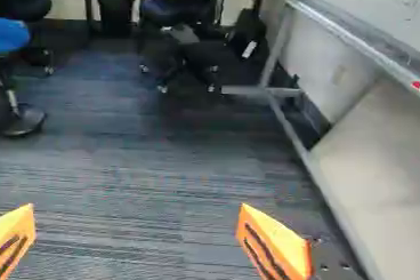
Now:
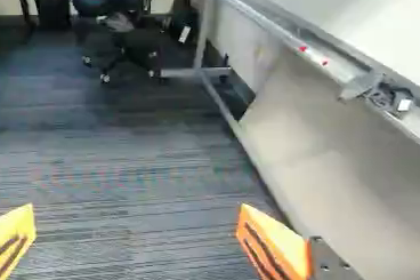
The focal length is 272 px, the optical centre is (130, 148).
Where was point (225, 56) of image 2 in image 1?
[294, 77]
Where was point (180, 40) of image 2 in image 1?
[244, 55]
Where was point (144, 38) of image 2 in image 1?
[206, 51]
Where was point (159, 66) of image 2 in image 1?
[220, 82]
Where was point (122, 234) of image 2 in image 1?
[173, 261]
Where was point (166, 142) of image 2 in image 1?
[224, 165]
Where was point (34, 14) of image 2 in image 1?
[98, 19]
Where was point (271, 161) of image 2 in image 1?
[348, 203]
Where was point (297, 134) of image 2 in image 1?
[387, 178]
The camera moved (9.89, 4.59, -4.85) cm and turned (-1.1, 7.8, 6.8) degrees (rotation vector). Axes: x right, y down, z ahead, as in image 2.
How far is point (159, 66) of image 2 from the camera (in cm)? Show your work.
In image 1: (220, 82)
Lens distortion: small
With the camera's turn undone = (220, 82) rotated by (1.1, -7.8, -6.8) degrees = (172, 71)
Disparity in x = 172 − 159 = 13 px
Pixels from centre = 172 − 130 = 42 px
Depth = (focal length × move right − pixels from centre × move ahead) ÷ disparity = (272 × 9.89 − 42 × (-4.85)) ÷ 13 = (2690.08 − (-203.7)) ÷ 13 = 2893.78 ÷ 13 = 222.6 cm
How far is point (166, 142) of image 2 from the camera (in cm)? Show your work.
In image 1: (224, 165)
Lens distortion: small
With the camera's turn undone = (224, 165) rotated by (1.1, -7.8, -6.8) degrees = (185, 151)
Disparity in x = 185 − 166 = 19 px
Pixels from centre = 185 − 130 = 55 px
Depth = (focal length × move right − pixels from centre × move ahead) ÷ disparity = (272 × 9.89 − 55 × (-4.85)) ÷ 19 = (2690.08 − (-266.75)) ÷ 19 = 2956.83 ÷ 19 = 155.6 cm
